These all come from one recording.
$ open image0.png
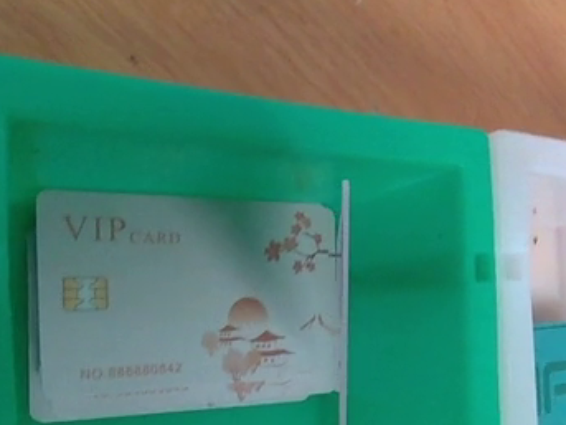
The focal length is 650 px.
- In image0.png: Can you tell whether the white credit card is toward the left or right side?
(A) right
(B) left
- (B) left
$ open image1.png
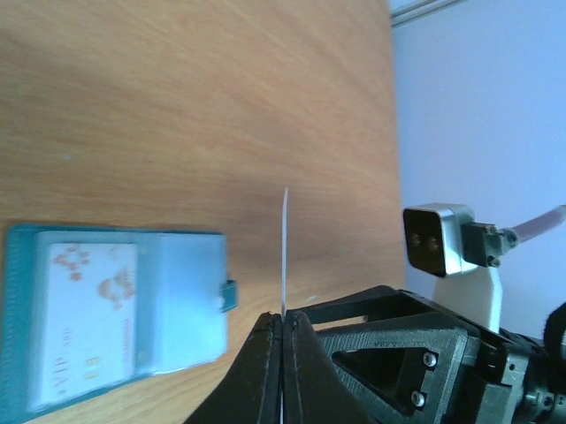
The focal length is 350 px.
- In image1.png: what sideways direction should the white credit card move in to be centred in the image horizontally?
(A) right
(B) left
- (A) right
